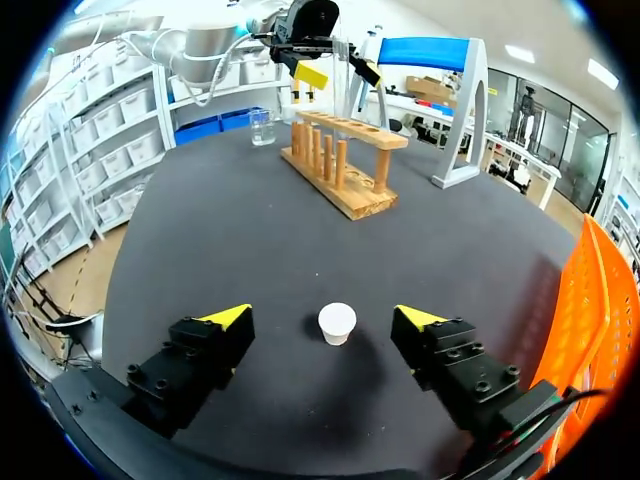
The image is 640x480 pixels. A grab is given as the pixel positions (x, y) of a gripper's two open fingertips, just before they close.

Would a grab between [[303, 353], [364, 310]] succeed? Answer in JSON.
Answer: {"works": true}

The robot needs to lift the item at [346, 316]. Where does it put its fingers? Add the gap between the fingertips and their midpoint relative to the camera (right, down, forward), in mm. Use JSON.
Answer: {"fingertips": [[302, 328], [368, 333]], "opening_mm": 43, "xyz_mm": [7, 64, 126]}

